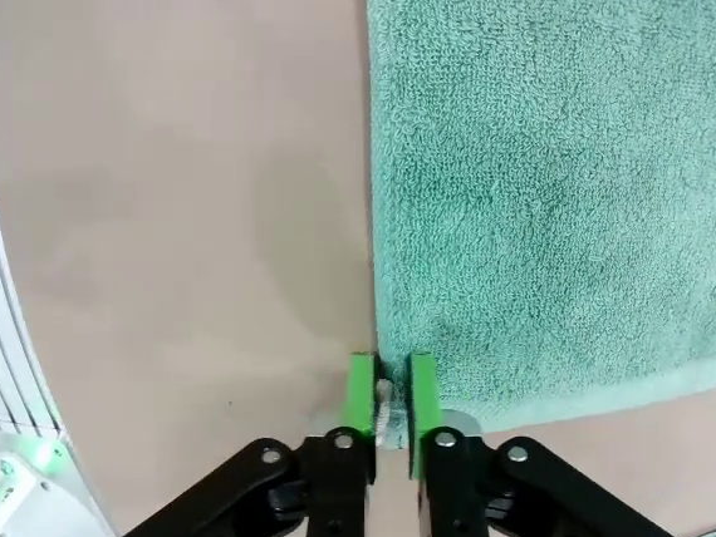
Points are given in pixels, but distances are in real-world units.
how far away is the spot at pixel (706, 242) from the spot at pixel (187, 447)
Round it.
=> 9 inches.
hey which is further back, the spot at pixel (646, 144) or the spot at pixel (187, 447)
=> The spot at pixel (187, 447).
depth check: the spot at pixel (109, 468) vs the spot at pixel (706, 242), which is farther
=> The spot at pixel (109, 468).
From the spot at pixel (445, 255), how far is the spot at pixel (646, 144)? Round it.
=> 3 inches.
Is the camera more than 10 inches away from the spot at pixel (547, 326)?
=> No.
